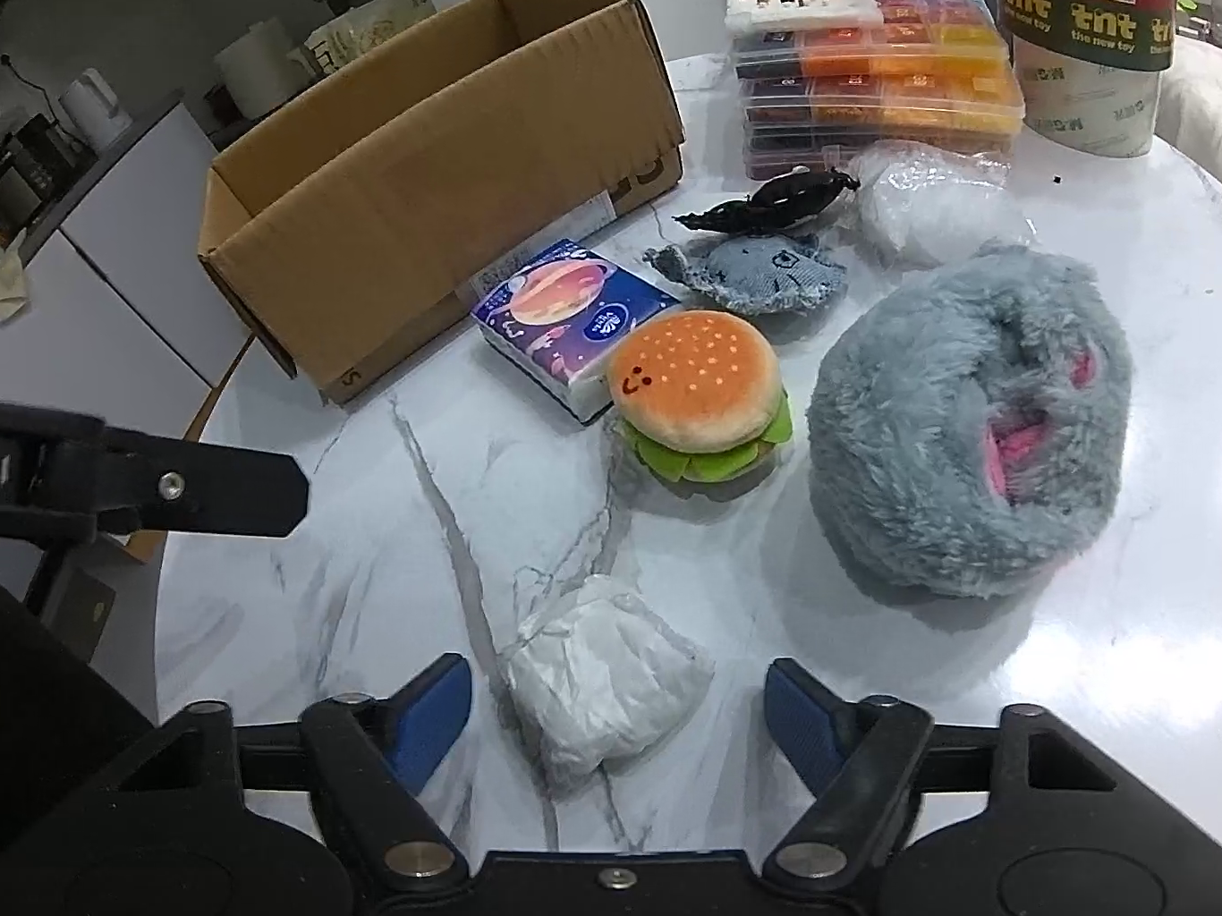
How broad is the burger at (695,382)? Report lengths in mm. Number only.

47

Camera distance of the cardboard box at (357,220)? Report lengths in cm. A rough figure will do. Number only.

22

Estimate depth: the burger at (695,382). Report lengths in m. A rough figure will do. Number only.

0.18

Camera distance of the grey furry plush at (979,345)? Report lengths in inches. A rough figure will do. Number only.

5

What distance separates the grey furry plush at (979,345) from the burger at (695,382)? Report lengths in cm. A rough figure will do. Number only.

8

